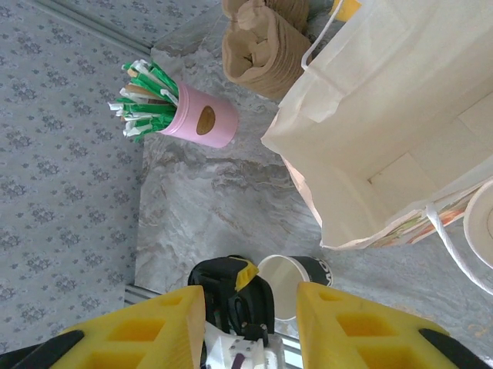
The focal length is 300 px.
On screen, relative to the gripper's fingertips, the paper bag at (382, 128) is higher.
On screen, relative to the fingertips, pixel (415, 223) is higher.
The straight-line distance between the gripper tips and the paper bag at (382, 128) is 31.5 cm.
